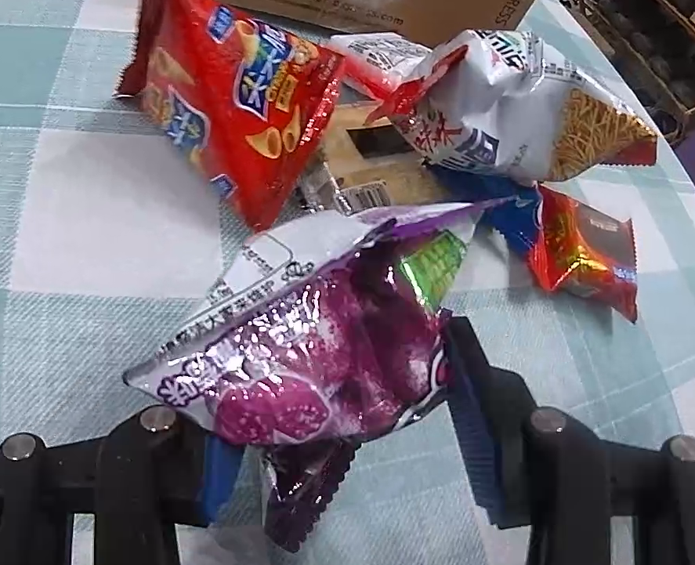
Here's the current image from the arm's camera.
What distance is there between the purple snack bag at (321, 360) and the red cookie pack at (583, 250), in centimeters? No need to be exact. 17
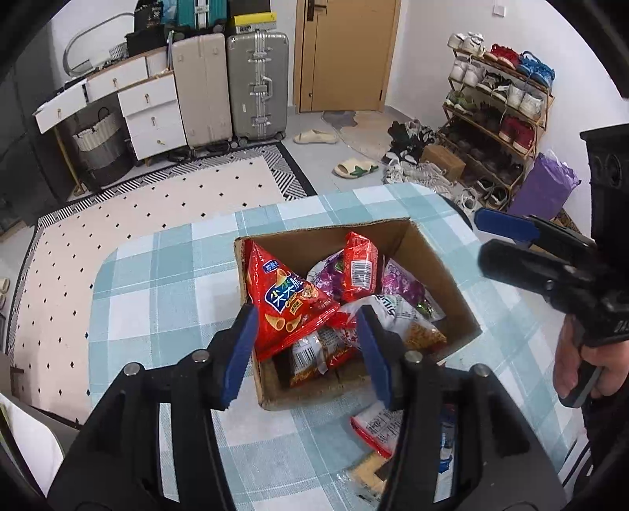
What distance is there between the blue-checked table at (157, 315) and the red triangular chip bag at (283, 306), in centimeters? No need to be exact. 21
